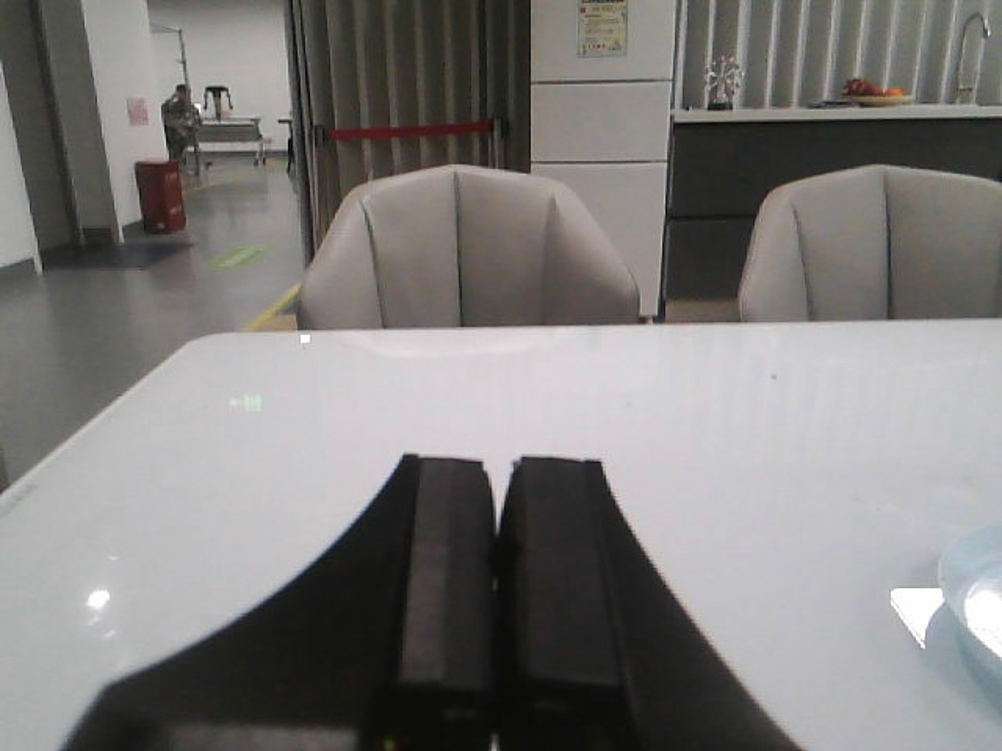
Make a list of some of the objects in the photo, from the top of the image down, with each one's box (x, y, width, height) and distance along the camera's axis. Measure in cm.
beige armchair: [299, 164, 340, 165], 115.7 cm
beige armchair: [739, 166, 263, 155], 107.2 cm

